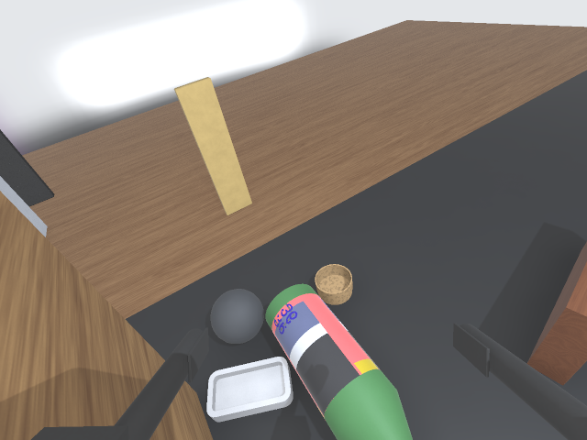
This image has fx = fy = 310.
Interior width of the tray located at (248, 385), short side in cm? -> 3.2
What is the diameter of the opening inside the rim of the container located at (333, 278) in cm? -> 4.0
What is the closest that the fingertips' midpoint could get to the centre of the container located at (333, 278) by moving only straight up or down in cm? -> 16.6
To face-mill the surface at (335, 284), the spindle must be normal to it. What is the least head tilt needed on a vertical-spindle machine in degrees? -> 0
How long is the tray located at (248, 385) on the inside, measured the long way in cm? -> 6.9
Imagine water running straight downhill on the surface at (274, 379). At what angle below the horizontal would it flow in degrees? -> 0
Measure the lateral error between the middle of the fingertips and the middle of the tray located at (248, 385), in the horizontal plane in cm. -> 10.9
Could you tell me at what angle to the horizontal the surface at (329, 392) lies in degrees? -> 39
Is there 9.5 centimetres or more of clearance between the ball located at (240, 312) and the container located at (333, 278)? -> No
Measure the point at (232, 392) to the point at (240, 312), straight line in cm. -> 7.5
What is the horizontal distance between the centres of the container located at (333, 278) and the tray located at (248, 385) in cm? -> 14.0
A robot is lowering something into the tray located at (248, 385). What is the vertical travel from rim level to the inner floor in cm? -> 0.8
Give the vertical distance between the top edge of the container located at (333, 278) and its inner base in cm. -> 1.8
